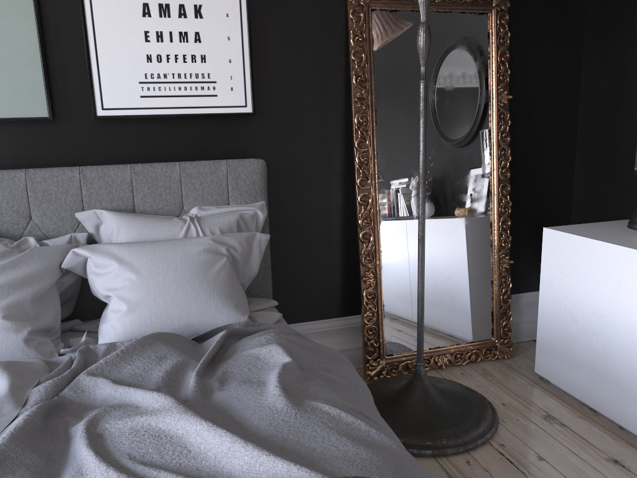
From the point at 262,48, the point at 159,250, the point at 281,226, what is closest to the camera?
the point at 159,250

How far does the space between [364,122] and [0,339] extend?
2001 millimetres

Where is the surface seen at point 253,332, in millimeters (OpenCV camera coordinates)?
(-265, 334, 2245)

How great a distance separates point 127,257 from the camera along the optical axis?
2.28 metres

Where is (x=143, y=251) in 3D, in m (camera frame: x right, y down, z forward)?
(-0.73, 0.00, 2.30)

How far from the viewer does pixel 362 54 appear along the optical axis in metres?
2.96

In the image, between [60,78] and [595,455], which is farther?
[60,78]

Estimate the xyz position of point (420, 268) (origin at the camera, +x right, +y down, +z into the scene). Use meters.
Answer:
(0.49, 0.09, 2.64)

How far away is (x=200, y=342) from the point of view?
224 centimetres

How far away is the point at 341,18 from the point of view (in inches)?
116

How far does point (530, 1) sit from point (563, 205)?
4.22 feet

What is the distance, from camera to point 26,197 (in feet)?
8.32

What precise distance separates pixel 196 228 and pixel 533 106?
2.22m

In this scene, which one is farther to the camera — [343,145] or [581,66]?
[581,66]

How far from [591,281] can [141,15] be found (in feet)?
8.24

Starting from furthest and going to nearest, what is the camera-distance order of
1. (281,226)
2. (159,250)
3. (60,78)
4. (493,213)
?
(493,213)
(281,226)
(60,78)
(159,250)

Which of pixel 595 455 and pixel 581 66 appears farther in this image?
pixel 581 66

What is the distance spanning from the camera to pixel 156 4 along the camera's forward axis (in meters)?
2.64

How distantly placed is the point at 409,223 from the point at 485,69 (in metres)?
1.00

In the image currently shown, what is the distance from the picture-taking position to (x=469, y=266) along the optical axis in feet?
10.9

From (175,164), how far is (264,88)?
0.63 meters

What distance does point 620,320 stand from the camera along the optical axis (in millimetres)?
2526

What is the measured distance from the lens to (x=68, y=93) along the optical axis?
8.69 ft
